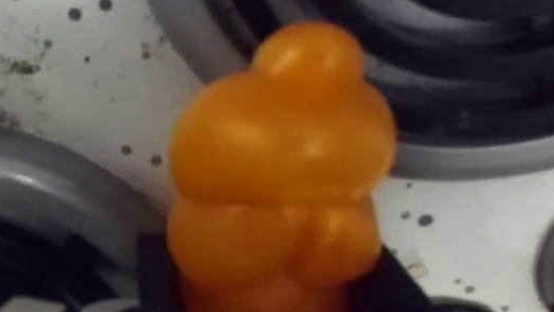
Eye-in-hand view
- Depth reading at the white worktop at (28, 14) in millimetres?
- 160 millimeters
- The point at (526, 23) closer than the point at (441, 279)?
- yes
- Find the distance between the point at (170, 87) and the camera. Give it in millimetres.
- 168 millimeters
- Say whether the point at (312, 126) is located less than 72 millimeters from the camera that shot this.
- no
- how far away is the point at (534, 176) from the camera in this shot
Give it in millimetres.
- 175 millimeters
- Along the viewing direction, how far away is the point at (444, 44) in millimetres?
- 150 millimeters
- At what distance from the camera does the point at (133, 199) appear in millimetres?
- 178 millimeters
